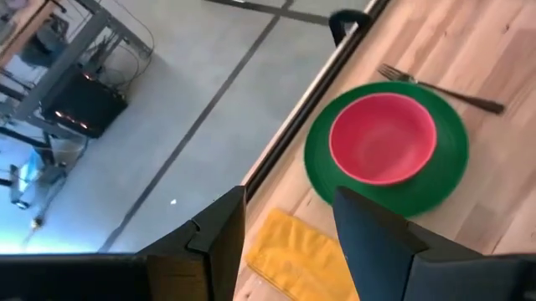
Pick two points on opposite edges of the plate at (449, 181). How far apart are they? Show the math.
True size: about 24.8 cm
Opposite edges: (309, 132), (467, 160)
Apparent size = sqrt((467 - 309)^2 + (160 - 132)^2) = 160 px
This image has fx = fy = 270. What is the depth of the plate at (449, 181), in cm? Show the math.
Depth = focal length * true size / apparent size = 270 * 24.8 / 160 = 41.9 cm
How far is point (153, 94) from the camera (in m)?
2.566
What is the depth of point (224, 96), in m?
2.114
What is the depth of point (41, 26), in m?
2.095
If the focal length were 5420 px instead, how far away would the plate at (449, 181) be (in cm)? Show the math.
Depth = focal length * true size / apparent size = 5420 * 24.8 / 160 = 840.1 cm
